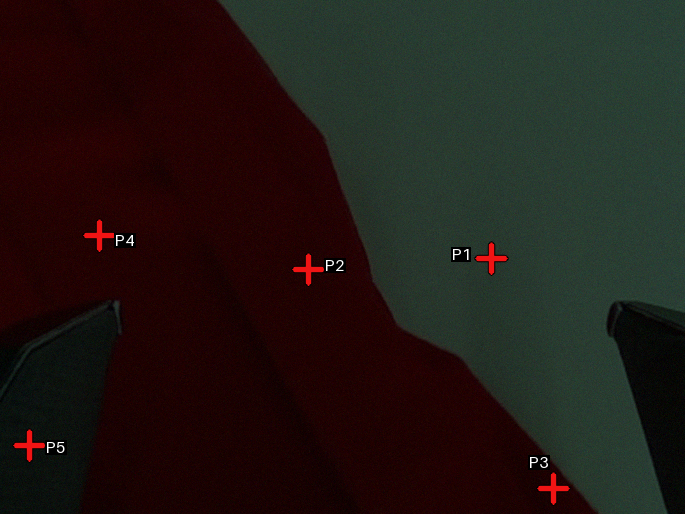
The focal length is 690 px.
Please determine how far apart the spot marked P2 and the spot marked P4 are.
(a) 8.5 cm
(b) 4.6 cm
b
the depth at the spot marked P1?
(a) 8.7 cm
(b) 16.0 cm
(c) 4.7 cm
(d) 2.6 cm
b
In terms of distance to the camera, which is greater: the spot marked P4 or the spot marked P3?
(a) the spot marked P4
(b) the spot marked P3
a
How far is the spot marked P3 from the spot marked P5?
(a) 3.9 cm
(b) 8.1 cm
b
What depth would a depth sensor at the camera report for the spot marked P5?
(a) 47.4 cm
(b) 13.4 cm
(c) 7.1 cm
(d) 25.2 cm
c
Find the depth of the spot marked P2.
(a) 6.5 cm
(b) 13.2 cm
b
